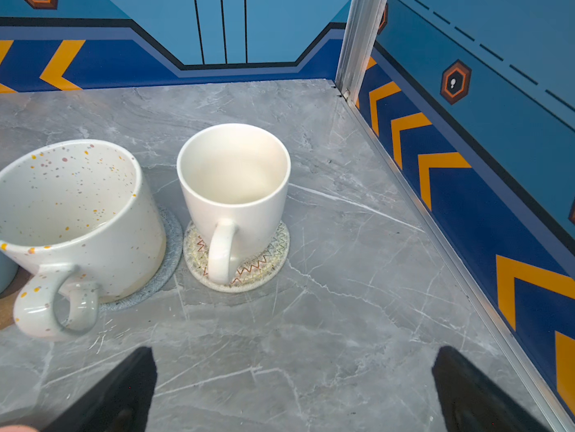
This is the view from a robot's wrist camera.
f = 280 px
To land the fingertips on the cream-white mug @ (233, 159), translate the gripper 2.2 in to the left, 0.4 in up and 6.8 in forward.
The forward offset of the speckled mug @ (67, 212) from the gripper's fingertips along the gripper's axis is 5.6 in.
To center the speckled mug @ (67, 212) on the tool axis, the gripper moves 7.5 in to the left and 0.9 in down.
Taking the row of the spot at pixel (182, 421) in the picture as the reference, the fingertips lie above it.
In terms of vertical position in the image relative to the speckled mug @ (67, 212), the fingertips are further down.
